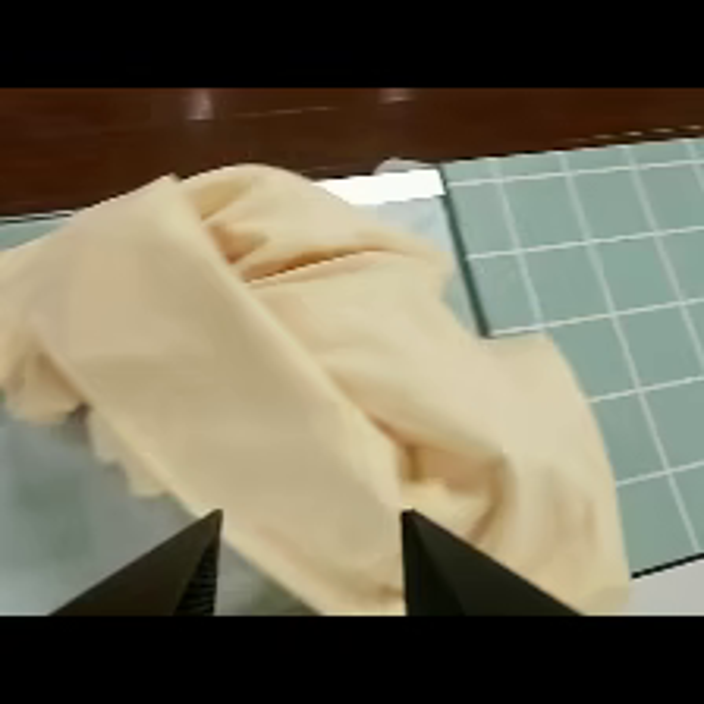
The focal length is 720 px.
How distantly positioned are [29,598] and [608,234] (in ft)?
1.352

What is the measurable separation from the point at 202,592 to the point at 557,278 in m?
0.366

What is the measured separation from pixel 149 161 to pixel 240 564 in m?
0.240

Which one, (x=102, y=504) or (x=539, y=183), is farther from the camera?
(x=539, y=183)

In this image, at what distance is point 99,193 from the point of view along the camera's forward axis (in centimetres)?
41.2

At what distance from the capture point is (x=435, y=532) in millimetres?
177

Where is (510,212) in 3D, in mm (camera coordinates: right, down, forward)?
(134, -117, 471)

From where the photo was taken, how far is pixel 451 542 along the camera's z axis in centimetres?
17.0

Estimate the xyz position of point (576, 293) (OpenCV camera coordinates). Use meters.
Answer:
(0.173, -0.062, 0.460)

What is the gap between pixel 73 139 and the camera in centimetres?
42.1

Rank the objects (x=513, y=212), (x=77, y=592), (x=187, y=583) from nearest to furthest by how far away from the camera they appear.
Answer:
(x=187, y=583) < (x=77, y=592) < (x=513, y=212)

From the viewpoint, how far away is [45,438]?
1.169ft

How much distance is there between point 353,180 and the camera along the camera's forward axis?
1.482 feet

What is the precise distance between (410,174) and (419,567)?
34.1 centimetres

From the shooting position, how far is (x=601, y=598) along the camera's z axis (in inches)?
14.78

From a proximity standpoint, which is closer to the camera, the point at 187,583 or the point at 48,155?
the point at 187,583

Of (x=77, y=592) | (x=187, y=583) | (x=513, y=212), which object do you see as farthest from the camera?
(x=513, y=212)

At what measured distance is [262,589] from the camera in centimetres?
35.7

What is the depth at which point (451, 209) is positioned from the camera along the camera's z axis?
0.463m

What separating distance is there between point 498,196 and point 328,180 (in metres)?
0.115

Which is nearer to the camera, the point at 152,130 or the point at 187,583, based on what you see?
the point at 187,583

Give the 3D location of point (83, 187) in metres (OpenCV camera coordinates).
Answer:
(-0.127, -0.117, 0.412)

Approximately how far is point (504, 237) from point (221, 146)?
0.188 meters
